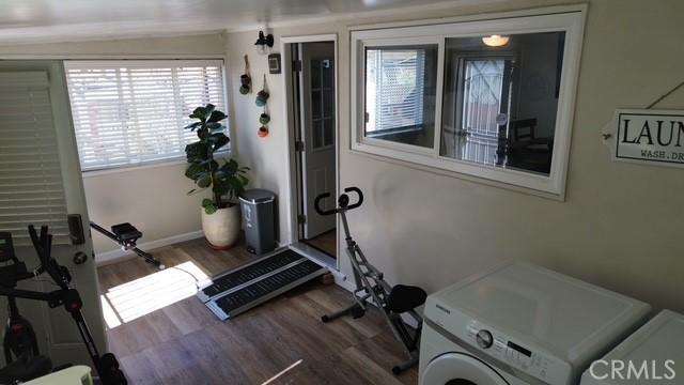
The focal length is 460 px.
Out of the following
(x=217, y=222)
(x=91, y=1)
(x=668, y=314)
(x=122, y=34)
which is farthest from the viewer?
(x=217, y=222)

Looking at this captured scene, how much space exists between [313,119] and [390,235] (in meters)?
1.66

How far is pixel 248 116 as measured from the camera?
16.5 feet

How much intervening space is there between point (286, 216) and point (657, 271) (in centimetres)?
336

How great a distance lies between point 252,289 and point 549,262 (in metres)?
2.46

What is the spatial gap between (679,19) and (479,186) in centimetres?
127

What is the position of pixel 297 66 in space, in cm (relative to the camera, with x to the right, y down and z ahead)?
(-42, -119, 438)

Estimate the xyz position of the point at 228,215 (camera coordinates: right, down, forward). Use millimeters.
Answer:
(-1216, 246, 4918)

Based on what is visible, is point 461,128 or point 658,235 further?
point 461,128

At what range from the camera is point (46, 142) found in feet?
7.97

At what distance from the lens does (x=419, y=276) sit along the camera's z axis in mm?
3355

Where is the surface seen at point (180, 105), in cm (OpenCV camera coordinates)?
(-175, -94, 496)

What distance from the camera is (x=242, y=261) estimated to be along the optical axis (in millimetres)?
4750

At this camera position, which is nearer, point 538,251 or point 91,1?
point 91,1

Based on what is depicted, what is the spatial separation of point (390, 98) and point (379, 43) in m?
0.43

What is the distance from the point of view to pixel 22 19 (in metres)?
2.06

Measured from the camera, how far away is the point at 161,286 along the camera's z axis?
4242 millimetres

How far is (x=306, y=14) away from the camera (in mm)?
3125

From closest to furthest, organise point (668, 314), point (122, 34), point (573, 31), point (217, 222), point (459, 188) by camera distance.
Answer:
1. point (668, 314)
2. point (573, 31)
3. point (459, 188)
4. point (122, 34)
5. point (217, 222)

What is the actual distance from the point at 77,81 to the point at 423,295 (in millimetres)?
3682

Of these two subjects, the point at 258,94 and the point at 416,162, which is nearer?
the point at 416,162

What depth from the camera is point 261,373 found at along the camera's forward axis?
119 inches

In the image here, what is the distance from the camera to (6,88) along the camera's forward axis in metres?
2.31
